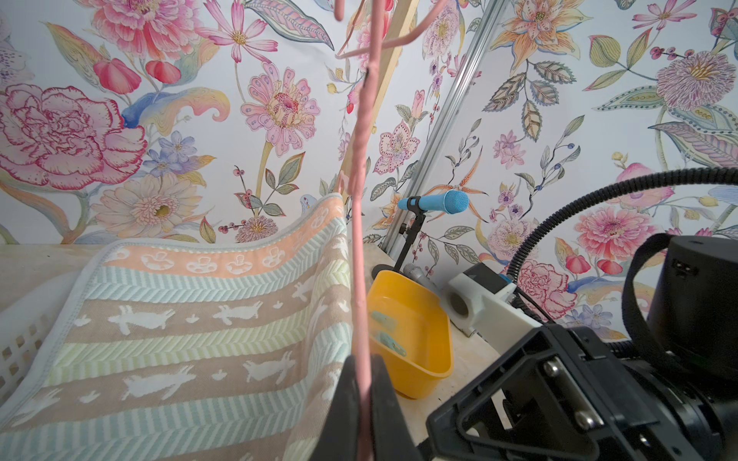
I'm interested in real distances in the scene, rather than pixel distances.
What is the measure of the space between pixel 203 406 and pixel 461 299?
0.23 metres

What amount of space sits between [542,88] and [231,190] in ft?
2.49

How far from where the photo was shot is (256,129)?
48.1 centimetres

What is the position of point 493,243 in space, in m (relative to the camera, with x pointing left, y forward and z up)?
(-0.349, 0.708, -0.047)

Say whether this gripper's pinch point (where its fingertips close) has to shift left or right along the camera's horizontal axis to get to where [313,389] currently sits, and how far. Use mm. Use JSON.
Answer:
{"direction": "left", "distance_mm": 32}

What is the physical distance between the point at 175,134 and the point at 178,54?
0.11m

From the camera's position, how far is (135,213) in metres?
0.42

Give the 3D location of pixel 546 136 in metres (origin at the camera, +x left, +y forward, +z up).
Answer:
(-0.443, 0.635, 0.203)

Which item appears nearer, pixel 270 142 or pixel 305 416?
pixel 305 416

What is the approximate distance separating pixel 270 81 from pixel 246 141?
0.11 metres

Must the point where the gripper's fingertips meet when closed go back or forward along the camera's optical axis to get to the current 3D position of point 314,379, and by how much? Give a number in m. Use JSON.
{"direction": "forward", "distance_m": 0.072}

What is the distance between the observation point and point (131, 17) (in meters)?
0.33

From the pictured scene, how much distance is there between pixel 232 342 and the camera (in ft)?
0.85

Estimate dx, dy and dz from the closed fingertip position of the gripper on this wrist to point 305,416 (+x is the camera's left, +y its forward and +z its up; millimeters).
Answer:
(36, 58, -56)

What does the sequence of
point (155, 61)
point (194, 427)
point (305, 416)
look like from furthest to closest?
1. point (155, 61)
2. point (194, 427)
3. point (305, 416)

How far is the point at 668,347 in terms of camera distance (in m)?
0.14

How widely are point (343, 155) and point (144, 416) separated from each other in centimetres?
54.2

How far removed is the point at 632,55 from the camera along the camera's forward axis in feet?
1.75

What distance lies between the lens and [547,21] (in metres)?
0.64

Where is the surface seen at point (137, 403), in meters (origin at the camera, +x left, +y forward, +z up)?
(0.182, 0.205, -0.133)

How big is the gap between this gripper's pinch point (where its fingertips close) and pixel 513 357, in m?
0.09

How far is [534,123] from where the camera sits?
2.139ft

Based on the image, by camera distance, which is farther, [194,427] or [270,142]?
[270,142]

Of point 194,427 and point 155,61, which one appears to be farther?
point 155,61

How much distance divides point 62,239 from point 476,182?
860mm

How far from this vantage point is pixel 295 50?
0.46 meters

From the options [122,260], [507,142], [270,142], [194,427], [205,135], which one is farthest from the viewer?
[507,142]
